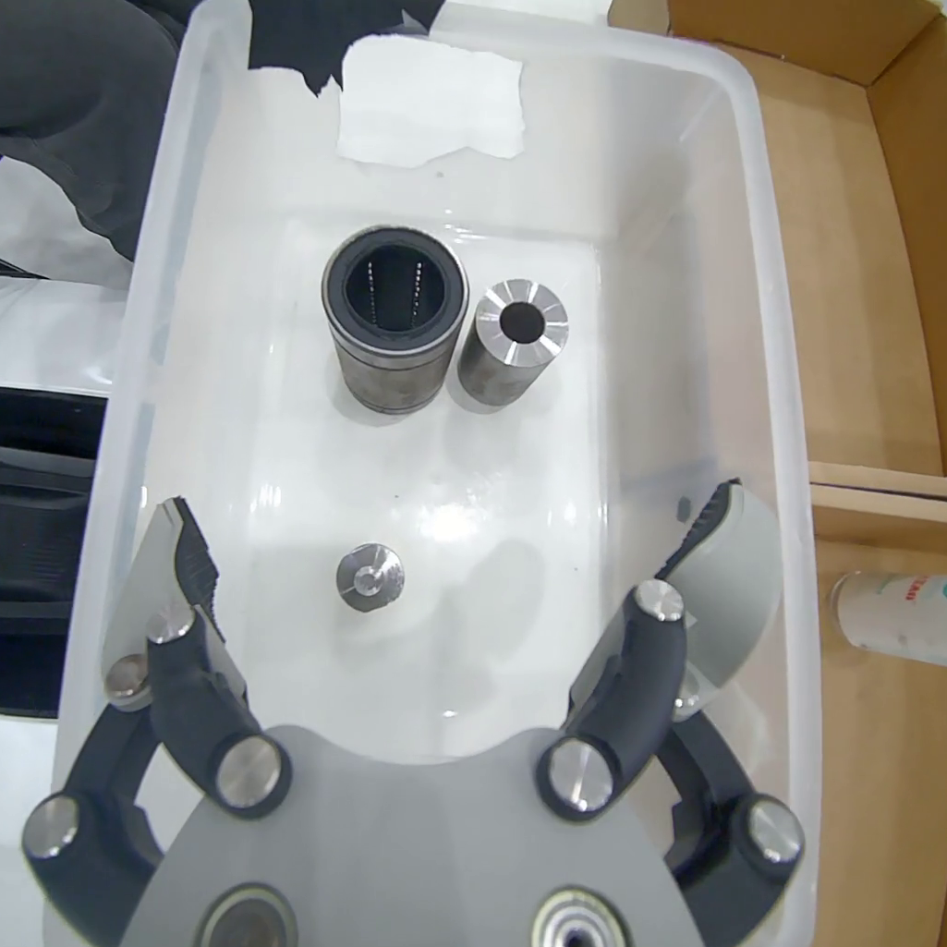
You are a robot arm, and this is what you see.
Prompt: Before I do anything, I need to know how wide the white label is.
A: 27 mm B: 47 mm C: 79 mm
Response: B: 47 mm

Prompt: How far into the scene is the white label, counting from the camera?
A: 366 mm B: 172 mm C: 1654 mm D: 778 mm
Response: B: 172 mm

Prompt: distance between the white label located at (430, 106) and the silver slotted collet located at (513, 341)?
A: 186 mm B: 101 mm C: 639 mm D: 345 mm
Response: B: 101 mm

